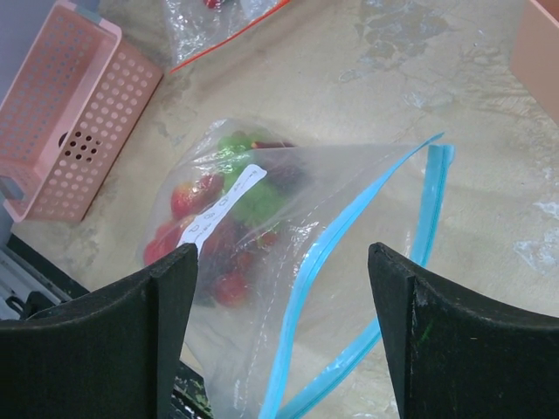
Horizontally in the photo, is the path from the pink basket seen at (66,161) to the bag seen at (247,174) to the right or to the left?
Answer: right
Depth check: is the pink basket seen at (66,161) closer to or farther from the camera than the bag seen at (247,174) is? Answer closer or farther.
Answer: farther
